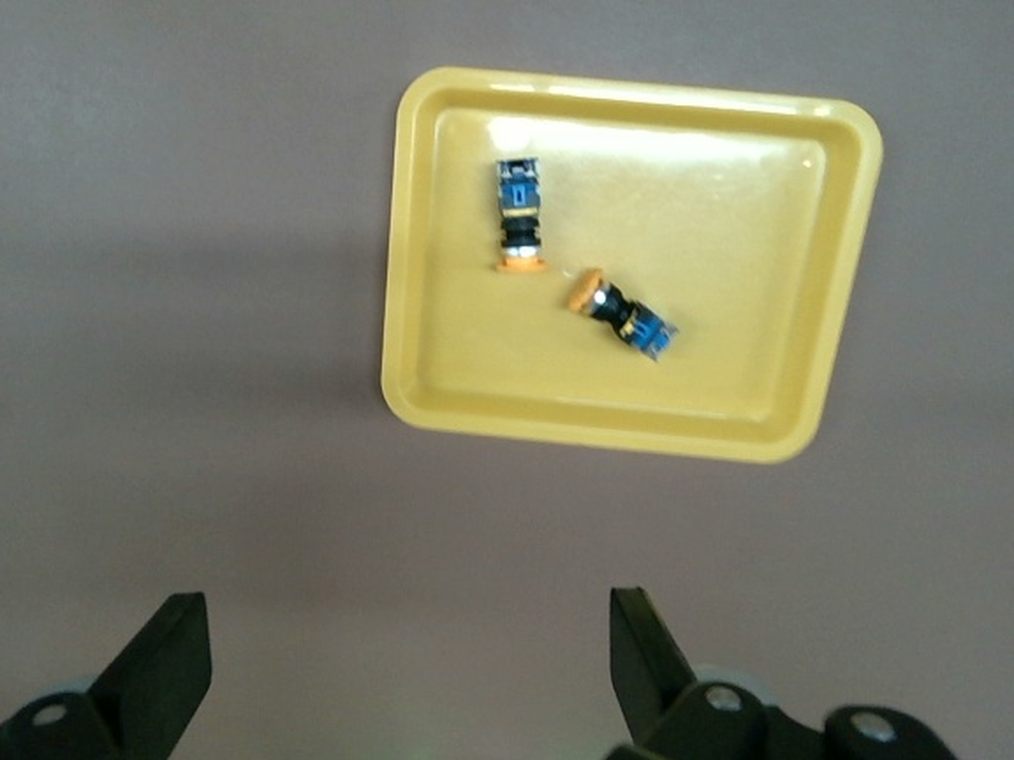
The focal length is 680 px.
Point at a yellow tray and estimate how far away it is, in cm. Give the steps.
Location: (719, 203)
Opposite edges: (390, 245), (851, 285)
Apparent size = sqrt((851 - 390)**2 + (285 - 245)**2) = 463 px
Real size ~ 33.5 cm
Depth = focal length * real size / apparent size = 680 * 33.5 / 463 = 49.2 cm
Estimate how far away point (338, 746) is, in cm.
64.3
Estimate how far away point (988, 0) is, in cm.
45.5
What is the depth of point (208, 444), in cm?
57.5
